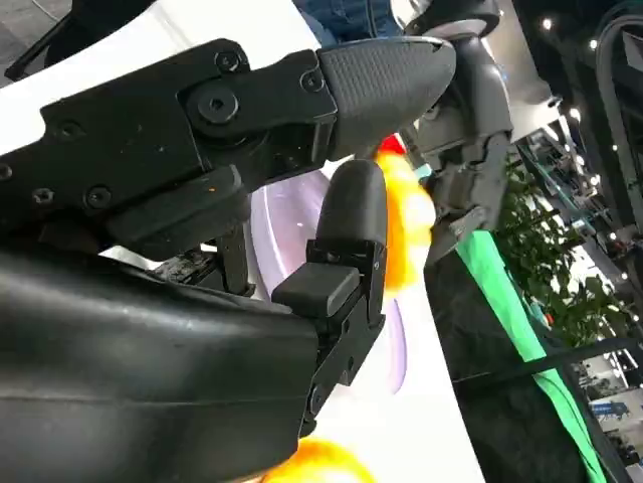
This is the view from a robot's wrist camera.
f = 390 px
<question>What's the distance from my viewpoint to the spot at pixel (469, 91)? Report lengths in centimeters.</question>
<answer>22.5 cm</answer>
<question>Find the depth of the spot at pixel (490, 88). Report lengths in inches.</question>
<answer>8.8 in</answer>
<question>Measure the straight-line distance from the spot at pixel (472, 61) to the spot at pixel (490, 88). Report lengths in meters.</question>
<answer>0.018 m</answer>
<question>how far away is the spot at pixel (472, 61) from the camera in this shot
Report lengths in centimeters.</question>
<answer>22.4 cm</answer>
